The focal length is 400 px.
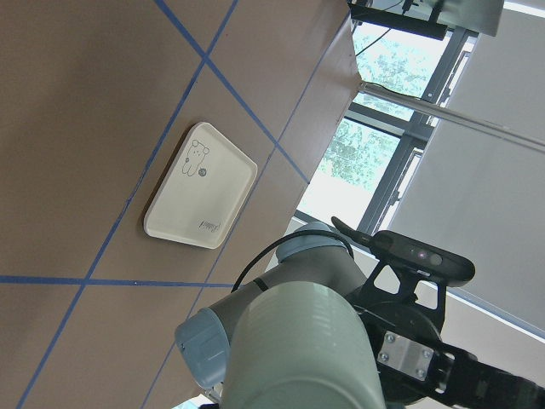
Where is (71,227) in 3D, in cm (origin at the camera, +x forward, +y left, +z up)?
(54.7, 27.8, -3.0)

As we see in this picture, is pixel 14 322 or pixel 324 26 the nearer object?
pixel 14 322

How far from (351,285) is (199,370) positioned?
0.617 ft

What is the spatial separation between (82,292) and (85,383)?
226 millimetres

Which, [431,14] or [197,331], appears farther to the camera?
[431,14]

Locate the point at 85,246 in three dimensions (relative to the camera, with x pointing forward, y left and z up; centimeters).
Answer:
(58.5, 27.6, -6.0)

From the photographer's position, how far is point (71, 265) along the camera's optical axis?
1.888 feet

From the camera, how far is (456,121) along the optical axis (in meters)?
1.255

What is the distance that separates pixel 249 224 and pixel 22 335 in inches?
23.91

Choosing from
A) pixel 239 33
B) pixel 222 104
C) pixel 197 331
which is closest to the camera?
pixel 197 331

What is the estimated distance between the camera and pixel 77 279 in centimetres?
59.7

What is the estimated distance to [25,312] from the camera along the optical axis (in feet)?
1.772

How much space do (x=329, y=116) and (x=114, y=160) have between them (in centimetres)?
82.0

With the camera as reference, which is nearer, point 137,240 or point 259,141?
point 137,240

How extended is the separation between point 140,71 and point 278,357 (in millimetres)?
494

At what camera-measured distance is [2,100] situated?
39.8cm

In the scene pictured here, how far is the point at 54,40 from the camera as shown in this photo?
0.416m

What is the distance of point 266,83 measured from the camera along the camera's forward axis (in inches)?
32.62

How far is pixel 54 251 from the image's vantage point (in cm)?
53.7

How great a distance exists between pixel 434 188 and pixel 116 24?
2095mm

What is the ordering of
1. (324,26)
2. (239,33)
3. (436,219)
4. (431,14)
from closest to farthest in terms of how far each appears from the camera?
(239,33), (324,26), (431,14), (436,219)

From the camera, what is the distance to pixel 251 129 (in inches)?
33.69

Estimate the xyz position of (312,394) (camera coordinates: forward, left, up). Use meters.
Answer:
(0.131, -0.013, -0.062)
